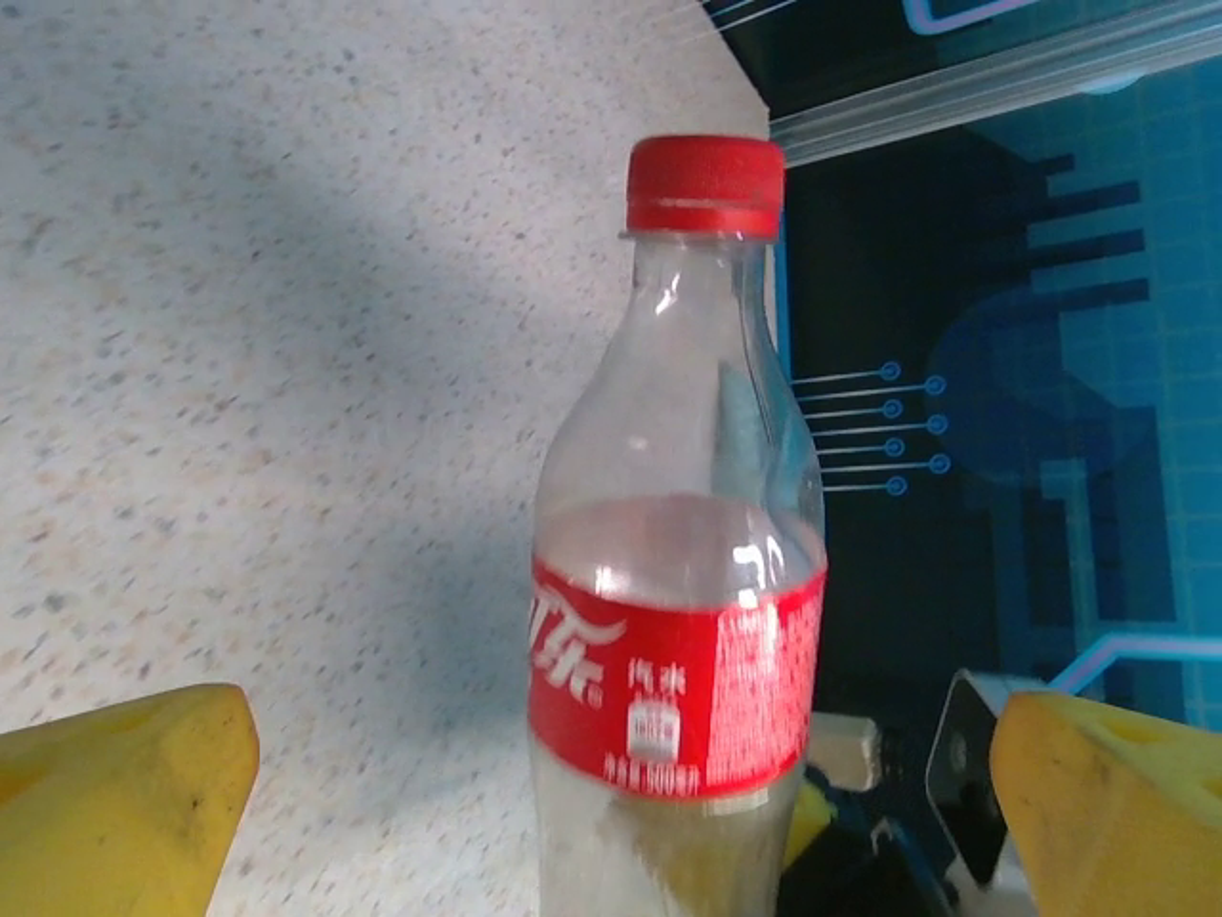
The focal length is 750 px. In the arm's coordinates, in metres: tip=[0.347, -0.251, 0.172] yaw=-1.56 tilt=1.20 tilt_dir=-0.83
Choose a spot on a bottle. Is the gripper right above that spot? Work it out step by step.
Bottle: pixel (680, 558)
Spot straight below the gripper: (7, 671)
Offset right in the image ~ 0.043 m
Offset up in the image ~ 0.025 m
Image right, in the arm's axes = (cos(yaw), sin(yaw)) = (cos(-1.56), sin(-1.56)) = (0.011, -1.000)
Image up, in the arm's axes = (-sin(yaw), cos(yaw)) = (1.000, 0.011)
Move = offset right * image right + offset up * image up = 0.043 * (0.011, -1.000) + 0.025 * (1.000, 0.011) = (0.025, -0.043) m
New position = tip + move = (0.347, -0.251) + (0.025, -0.043) = (0.372, -0.294) m
Distance to move = sqrt(0.025**2 + (-0.043)**2) = 0.050 m
Lined up (within 0.02 m)? 0.050 >= 0.02, so no
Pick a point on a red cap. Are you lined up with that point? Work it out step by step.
Red cap: pixel (711, 186)
Spot straight below the gripper: (7, 671)
Offset right in the image ~ 0.025 m
Offset up in the image ~ 0.088 m
Image right, in the arm's axes = (cos(yaw), sin(yaw)) = (cos(-1.56), sin(-1.56)) = (0.011, -1.000)
Image up, in the arm's axes = (-sin(yaw), cos(yaw)) = (1.000, 0.011)
Move = offset right * image right + offset up * image up = 0.025 * (0.011, -1.000) + 0.088 * (1.000, 0.011) = (0.088, -0.024) m
New position = tip + move = (0.347, -0.251) + (0.088, -0.024) = (0.435, -0.275) m
Distance to move = sqrt(0.088**2 + (-0.024)**2) = 0.091 m
Lined up (within 0.02 m)? 0.091 >= 0.02, so no
